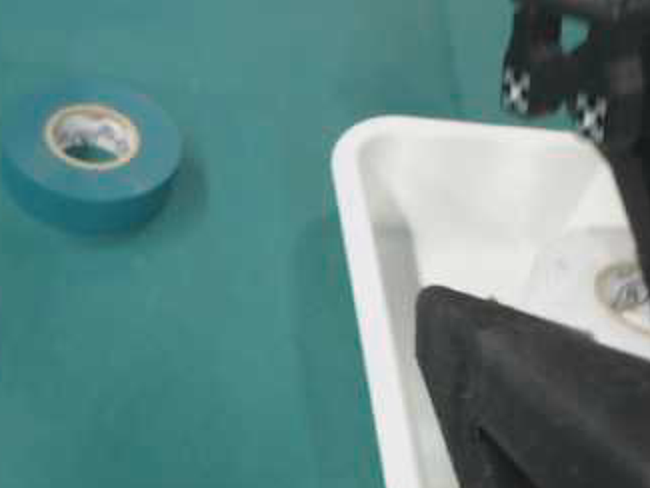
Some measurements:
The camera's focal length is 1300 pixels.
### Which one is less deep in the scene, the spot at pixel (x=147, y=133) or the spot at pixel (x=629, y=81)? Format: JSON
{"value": "spot at pixel (x=629, y=81)"}

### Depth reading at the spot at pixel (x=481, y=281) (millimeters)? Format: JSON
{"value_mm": 510}

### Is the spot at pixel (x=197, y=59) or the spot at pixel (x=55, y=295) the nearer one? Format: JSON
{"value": "spot at pixel (x=55, y=295)"}

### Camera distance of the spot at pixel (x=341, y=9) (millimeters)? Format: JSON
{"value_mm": 618}

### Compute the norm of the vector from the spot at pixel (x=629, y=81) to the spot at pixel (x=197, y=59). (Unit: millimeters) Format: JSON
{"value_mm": 248}

